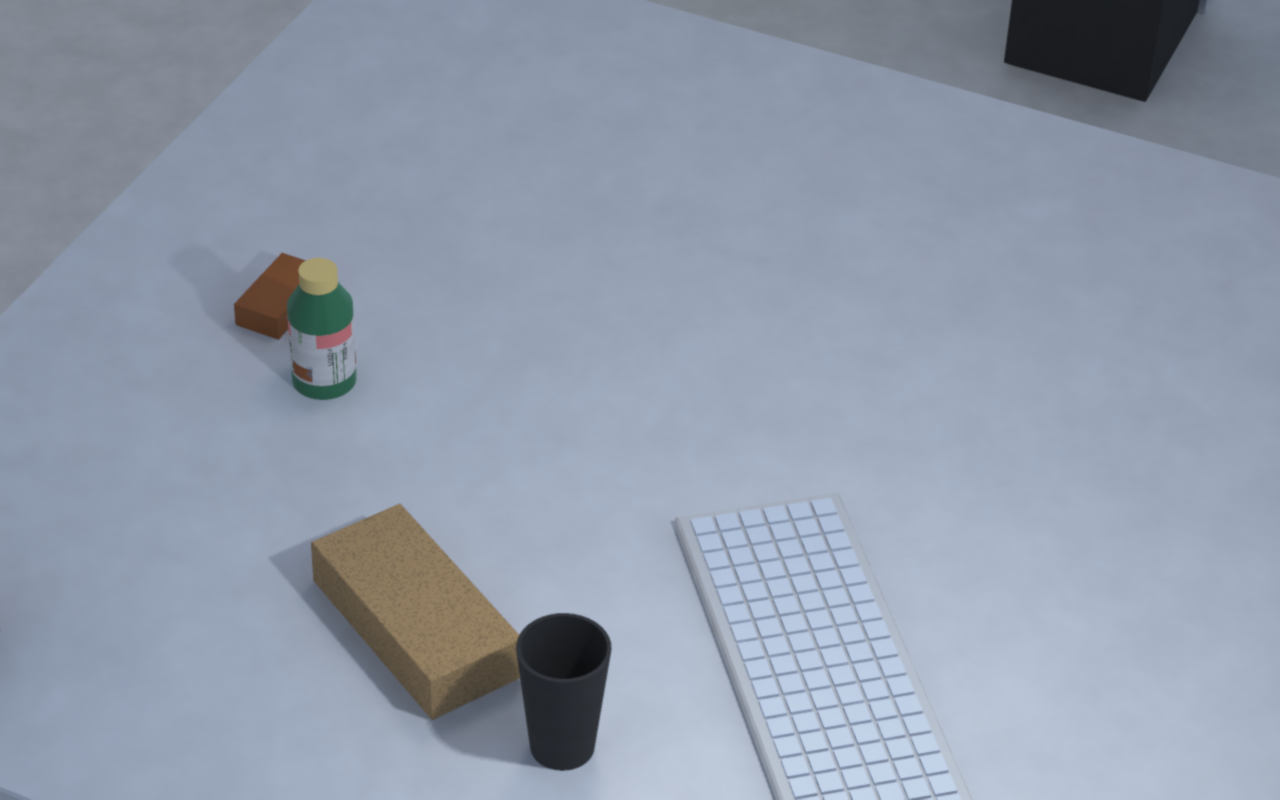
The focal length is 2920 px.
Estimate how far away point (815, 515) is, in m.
2.221
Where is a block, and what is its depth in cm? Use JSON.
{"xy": [269, 298], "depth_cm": 238.4}
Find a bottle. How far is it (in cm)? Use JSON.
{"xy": [321, 333], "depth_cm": 228.1}
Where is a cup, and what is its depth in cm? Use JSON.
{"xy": [563, 687], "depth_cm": 197.1}
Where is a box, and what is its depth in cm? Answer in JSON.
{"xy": [416, 610], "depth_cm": 209.6}
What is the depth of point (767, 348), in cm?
238.9
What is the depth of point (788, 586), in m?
2.159
